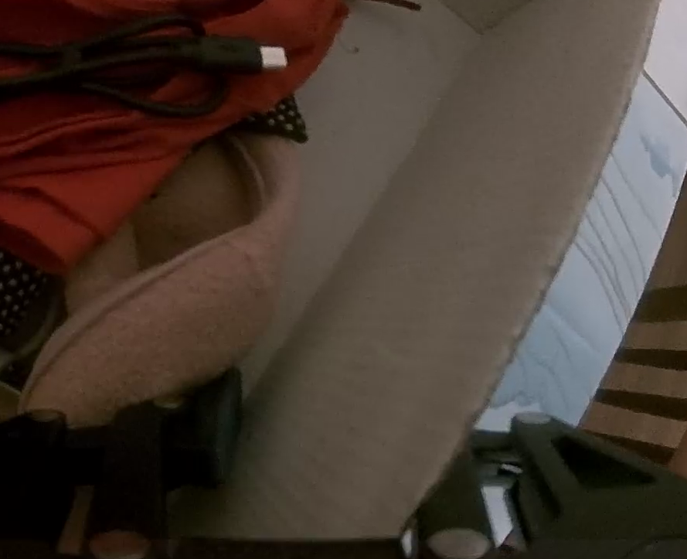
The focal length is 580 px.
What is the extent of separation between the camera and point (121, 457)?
0.246 feet

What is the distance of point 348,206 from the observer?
177 mm

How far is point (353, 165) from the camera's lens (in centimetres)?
17.9

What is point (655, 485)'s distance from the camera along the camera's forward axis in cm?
6.8

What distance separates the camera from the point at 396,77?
0.606 ft

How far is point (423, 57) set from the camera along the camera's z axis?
0.188m

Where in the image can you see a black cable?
(58,66)

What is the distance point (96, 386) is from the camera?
3.75 inches

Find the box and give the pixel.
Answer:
(460, 259)

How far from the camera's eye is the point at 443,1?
0.626 feet
